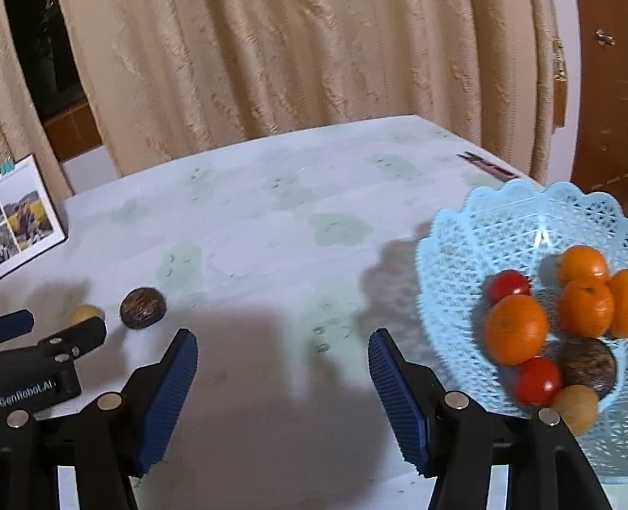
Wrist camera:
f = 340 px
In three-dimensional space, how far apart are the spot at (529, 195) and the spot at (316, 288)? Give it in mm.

178 millimetres

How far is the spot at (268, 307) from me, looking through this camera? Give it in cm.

23.5 centimetres

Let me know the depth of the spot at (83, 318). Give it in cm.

22.5 centimetres

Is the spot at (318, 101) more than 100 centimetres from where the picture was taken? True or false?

false

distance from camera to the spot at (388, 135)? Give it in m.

0.469 metres

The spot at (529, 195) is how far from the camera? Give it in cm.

21.1 centimetres

